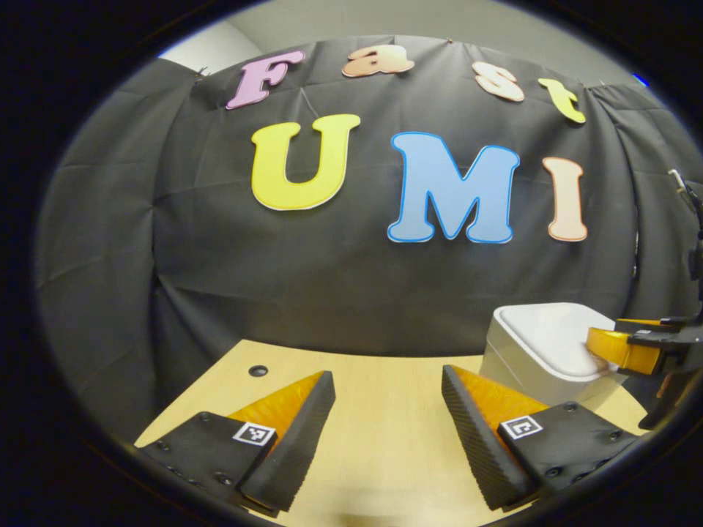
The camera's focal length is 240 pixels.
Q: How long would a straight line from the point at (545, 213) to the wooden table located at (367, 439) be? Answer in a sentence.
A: The actual distance between the point at (545, 213) and the wooden table located at (367, 439) is close to 81.6 cm.
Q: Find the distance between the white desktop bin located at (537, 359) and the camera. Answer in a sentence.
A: The white desktop bin located at (537, 359) appears at a camera distance of 17.4 cm.
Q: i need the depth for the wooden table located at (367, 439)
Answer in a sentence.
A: The wooden table located at (367, 439) lies at roughly 32.9 cm from the camera.
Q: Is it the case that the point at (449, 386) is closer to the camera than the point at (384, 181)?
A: yes
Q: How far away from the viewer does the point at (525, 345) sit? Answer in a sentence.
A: The point at (525, 345) has a depth from the camera of 21.0 cm.
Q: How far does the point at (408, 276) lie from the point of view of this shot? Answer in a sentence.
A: The scene depth at the point at (408, 276) is 60.5 cm.
